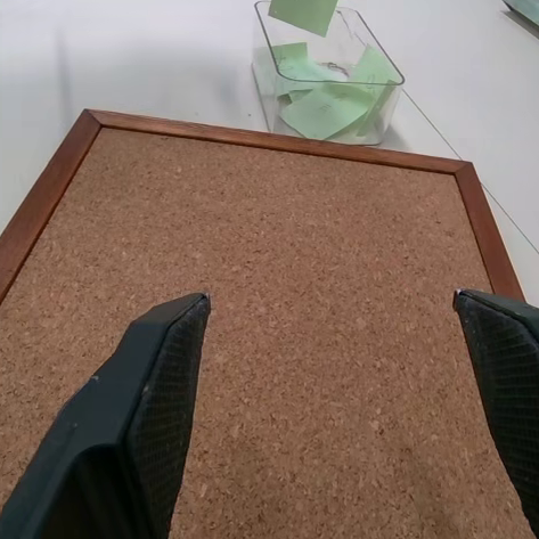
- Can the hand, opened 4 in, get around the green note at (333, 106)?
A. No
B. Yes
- B
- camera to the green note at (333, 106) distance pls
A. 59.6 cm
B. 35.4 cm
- B
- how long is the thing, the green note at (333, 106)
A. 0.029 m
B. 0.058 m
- B
